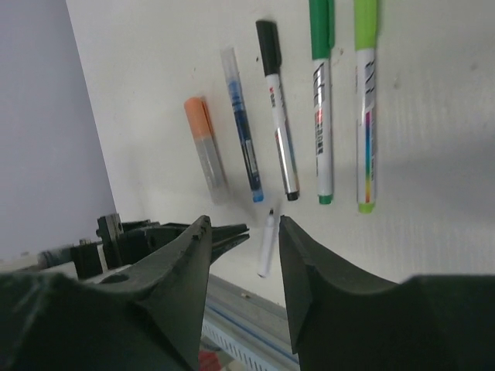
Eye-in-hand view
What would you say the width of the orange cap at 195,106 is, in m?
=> 0.021 meters.
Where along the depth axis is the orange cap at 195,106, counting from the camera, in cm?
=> 31.2 centimeters.
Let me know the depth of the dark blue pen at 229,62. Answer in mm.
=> 270 millimeters.
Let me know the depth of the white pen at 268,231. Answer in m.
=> 0.289 meters.
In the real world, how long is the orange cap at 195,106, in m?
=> 0.042 meters.
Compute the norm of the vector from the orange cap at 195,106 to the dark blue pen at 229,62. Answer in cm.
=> 6.3 centimeters.
